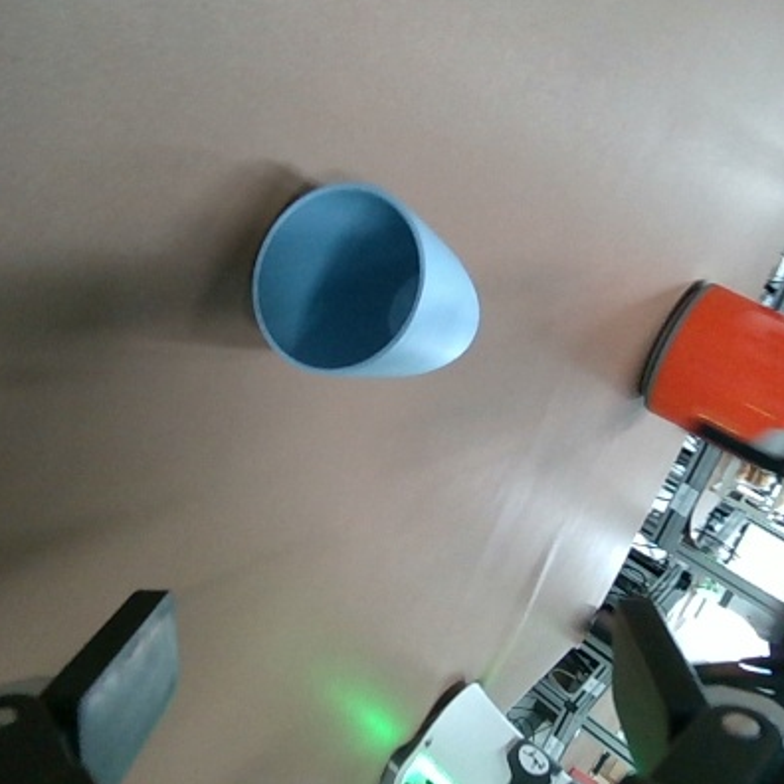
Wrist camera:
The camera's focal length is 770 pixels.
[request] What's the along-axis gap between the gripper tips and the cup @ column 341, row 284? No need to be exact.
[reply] Looks like 21 cm.
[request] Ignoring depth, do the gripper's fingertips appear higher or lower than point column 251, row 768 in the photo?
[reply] The gripper's fingertips are higher in the photo.
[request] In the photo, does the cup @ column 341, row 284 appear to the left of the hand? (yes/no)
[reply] Yes.
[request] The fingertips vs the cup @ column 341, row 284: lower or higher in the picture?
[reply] The fingertips are lower in the picture.
